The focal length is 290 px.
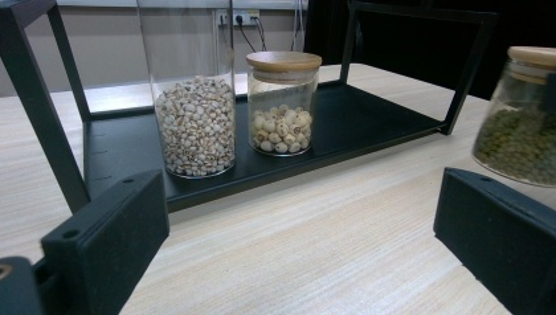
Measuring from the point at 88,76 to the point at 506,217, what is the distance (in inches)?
73.03

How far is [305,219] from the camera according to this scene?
0.222 metres

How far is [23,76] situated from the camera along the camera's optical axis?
0.454 ft

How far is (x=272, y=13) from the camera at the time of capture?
1.893 meters

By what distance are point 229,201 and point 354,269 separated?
0.109 m

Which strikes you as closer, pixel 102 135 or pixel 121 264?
pixel 121 264

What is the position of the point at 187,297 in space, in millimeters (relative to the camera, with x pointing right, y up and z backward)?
(-51, -78, -159)

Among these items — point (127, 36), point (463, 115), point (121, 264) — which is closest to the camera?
point (121, 264)

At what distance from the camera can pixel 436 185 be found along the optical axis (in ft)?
0.889

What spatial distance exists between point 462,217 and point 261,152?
22.6 cm

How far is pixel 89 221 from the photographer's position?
0.200 ft

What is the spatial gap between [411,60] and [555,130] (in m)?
0.835

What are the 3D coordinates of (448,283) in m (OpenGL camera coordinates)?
(0.105, -0.078, -0.175)

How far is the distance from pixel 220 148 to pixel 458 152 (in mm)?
275

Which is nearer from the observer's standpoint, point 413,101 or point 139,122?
point 139,122

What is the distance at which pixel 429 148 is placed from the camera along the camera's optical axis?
33.9cm

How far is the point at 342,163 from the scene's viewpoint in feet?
0.986

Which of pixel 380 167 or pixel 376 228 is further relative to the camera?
pixel 380 167

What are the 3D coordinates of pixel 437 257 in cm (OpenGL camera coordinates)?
(10.8, -6.8, -19.4)

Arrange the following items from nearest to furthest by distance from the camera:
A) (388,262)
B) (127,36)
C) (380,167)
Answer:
(388,262), (380,167), (127,36)

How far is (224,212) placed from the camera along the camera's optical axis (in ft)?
0.733

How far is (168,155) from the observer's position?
0.242 meters
